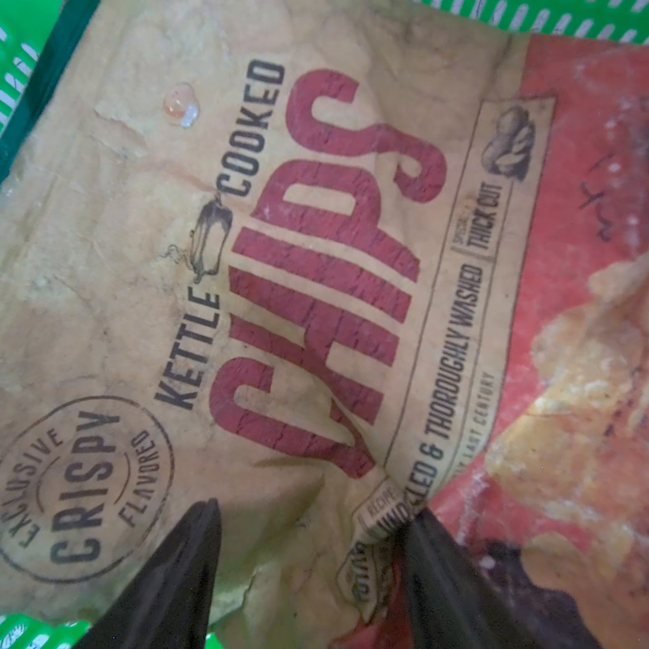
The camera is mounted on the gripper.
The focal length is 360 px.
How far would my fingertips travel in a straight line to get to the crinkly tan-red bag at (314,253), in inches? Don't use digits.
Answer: Three inches
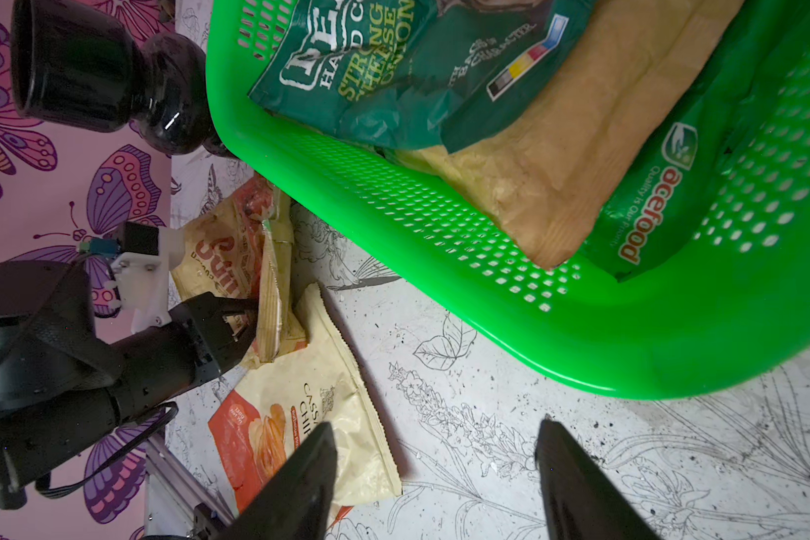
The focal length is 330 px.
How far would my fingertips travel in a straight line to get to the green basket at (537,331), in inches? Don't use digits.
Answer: Two inches
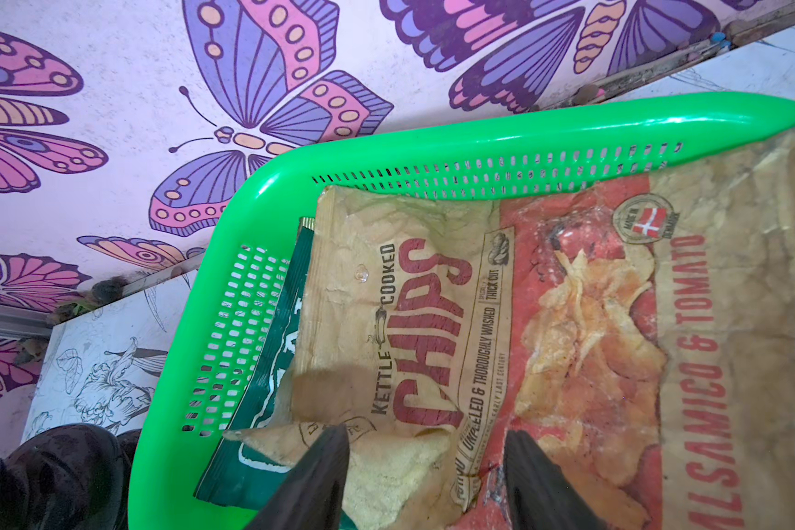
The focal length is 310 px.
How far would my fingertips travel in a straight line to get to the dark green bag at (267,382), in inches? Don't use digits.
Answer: Seven inches
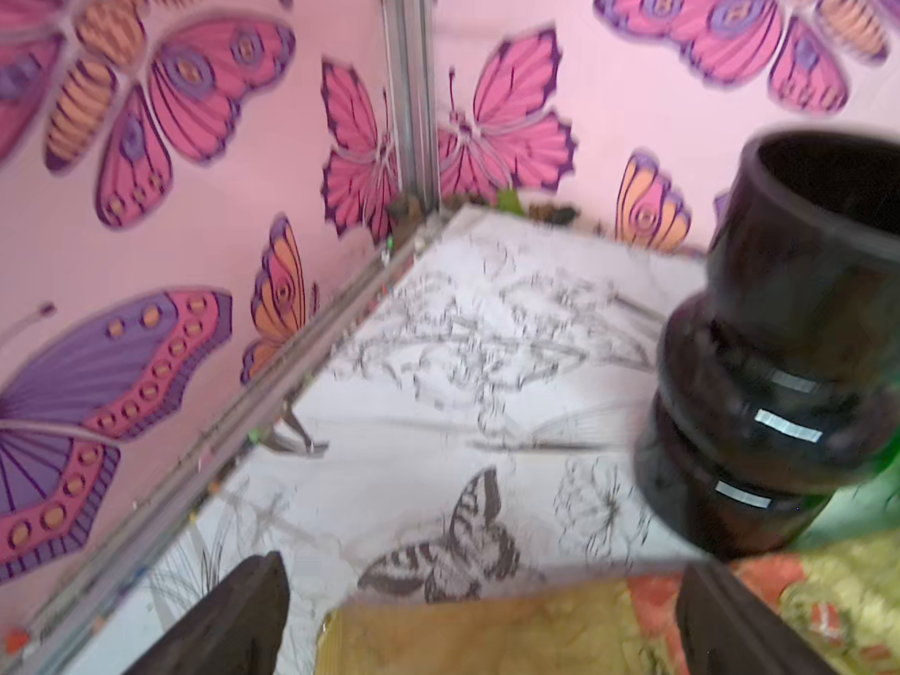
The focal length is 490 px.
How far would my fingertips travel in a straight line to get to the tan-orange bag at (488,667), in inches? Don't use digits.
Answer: Five inches
